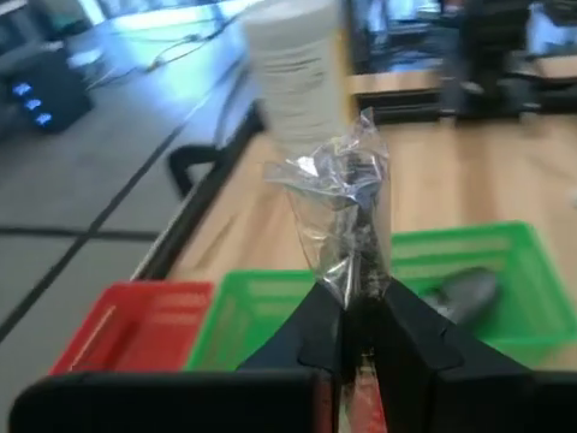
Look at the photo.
Query: Which of the two, the spot at (488, 96) or the spot at (242, 85), is further from the camera? Answer in a sentence.
Result: Of the pair the spot at (488, 96) and the spot at (242, 85), the one farther out is the spot at (242, 85).
Query: How far is the spot at (81, 90) from the spot at (400, 266) in feet? Answer in a sentence.
Result: The 3D distance between the spot at (81, 90) and the spot at (400, 266) comes to 12.1 ft.
Query: How much distance lies between the spot at (242, 85) and the spot at (59, 194), point to point in feet? Answer in a sentence.
Result: The distance of the spot at (242, 85) from the spot at (59, 194) is about 5.0 ft.
Query: Find the depth of the spot at (400, 266). Use feet. Answer in a sentence.
Result: By my estimate, the spot at (400, 266) is 1.2 ft from the camera.
Query: Do you think the spot at (147, 144) or the spot at (61, 332) is closer to the camera? Answer in a sentence.
Result: Of the two, the spot at (147, 144) and the spot at (61, 332), the one nearest the camera is the spot at (61, 332).
